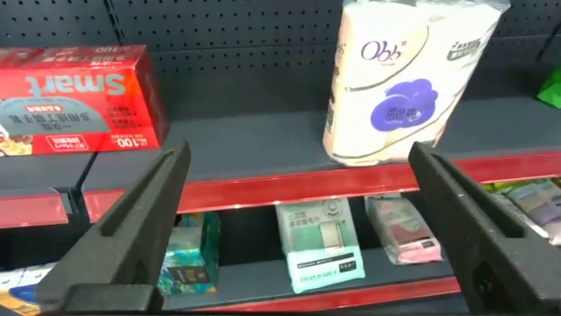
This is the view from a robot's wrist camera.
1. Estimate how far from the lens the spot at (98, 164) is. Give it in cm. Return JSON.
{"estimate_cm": 38}
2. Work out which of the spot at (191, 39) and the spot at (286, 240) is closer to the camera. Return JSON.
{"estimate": "spot at (191, 39)"}
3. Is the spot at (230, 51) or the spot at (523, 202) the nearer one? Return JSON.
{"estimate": "spot at (230, 51)"}
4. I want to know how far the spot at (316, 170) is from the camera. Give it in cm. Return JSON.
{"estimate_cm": 38}
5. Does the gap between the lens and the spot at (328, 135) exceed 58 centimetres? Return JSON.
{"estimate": false}
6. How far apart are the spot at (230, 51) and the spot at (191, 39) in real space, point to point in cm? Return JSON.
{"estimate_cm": 7}
